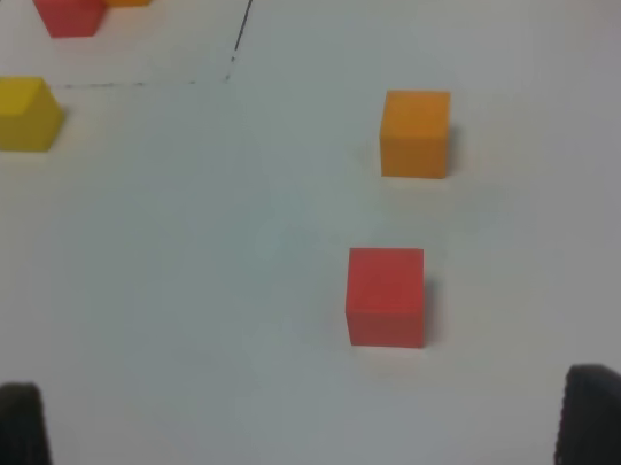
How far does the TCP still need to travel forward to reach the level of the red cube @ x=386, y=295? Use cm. About 22.4cm.
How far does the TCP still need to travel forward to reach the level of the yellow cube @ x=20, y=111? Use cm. About 40.0cm.
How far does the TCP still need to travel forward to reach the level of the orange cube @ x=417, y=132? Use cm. About 31.7cm.
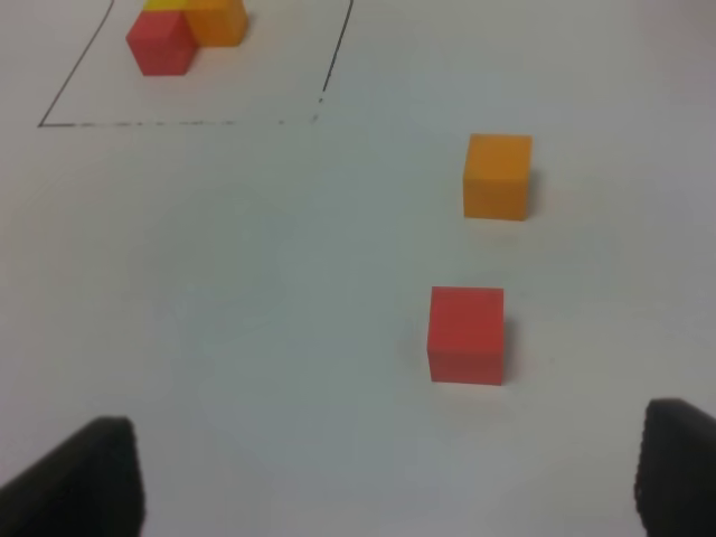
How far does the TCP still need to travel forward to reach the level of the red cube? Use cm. About 22.2cm.
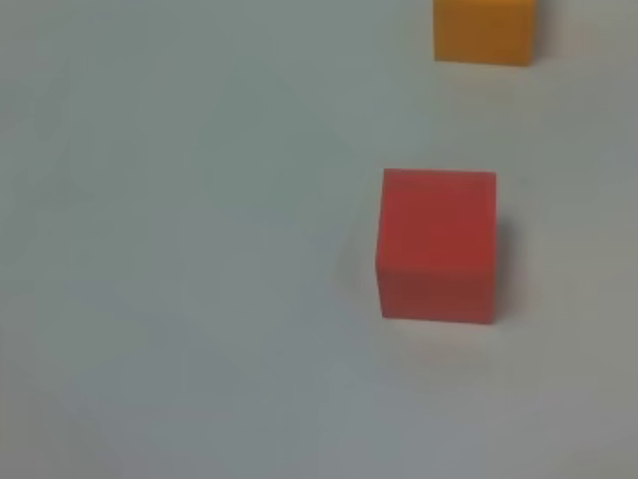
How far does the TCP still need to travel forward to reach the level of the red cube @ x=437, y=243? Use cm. About 22.2cm.
